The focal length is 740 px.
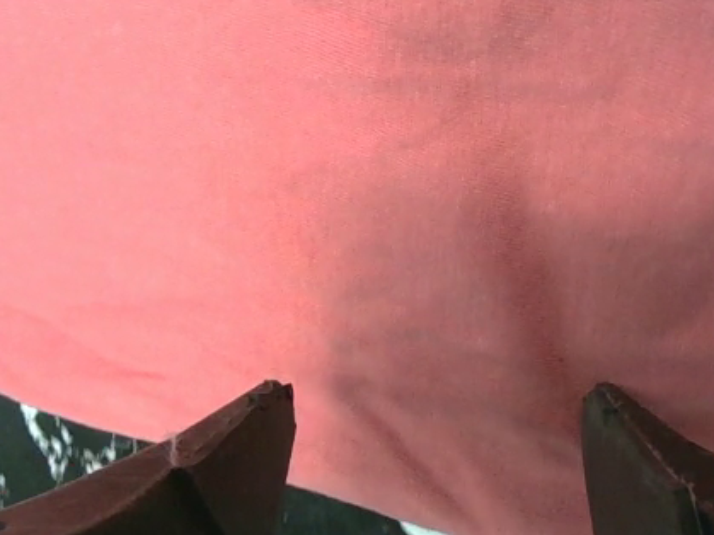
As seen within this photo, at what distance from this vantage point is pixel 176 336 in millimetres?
200

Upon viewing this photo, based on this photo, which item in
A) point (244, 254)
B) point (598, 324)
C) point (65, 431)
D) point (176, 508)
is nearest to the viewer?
point (176, 508)

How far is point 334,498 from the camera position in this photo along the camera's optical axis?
19.7cm

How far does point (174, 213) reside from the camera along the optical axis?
0.182m

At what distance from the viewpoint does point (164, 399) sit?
8.45 inches

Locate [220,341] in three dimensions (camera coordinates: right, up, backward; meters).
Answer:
(-0.034, -0.019, -0.193)

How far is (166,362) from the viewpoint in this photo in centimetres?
20.7

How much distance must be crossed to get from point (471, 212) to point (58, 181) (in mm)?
108

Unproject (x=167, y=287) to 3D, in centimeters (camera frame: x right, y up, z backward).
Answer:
(-4.6, -0.5, -19.2)

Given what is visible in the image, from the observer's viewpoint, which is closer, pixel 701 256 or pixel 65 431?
pixel 701 256

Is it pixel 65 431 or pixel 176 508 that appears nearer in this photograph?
pixel 176 508

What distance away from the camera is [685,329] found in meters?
0.130

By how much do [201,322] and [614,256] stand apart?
0.107 meters

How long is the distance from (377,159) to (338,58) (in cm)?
2.0

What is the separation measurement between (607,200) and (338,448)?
3.83 inches

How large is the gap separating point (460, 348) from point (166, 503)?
0.081 m

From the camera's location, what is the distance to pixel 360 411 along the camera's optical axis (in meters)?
0.179

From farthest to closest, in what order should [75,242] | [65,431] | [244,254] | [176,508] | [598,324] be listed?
[65,431] → [75,242] → [244,254] → [598,324] → [176,508]

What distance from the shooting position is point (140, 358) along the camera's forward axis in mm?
212

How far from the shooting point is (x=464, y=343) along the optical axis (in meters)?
0.156

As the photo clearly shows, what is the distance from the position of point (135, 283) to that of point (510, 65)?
4.48 inches

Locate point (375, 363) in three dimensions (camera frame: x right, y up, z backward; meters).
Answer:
(0.005, -0.022, -0.171)
